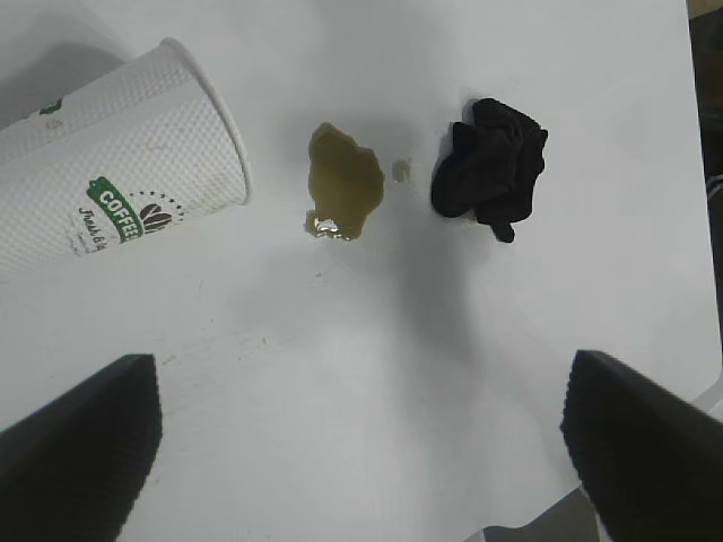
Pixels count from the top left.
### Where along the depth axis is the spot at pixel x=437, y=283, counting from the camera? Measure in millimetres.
448 mm

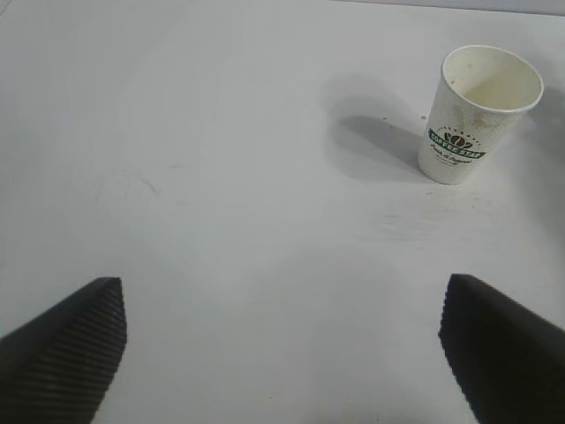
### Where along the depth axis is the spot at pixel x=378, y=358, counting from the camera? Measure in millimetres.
361 mm

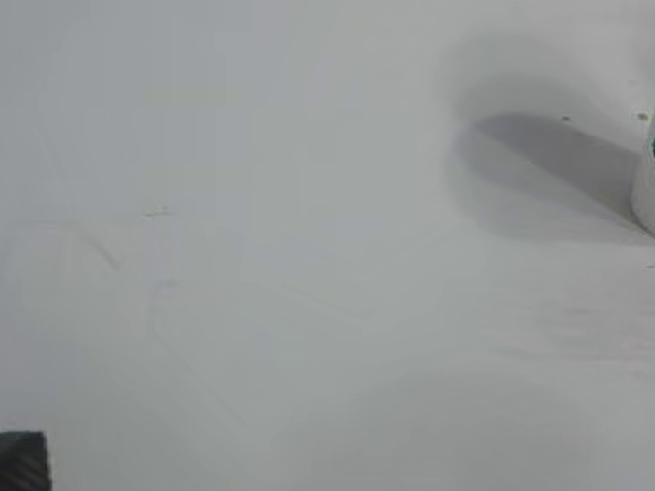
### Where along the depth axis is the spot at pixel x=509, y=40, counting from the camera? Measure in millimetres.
562 mm

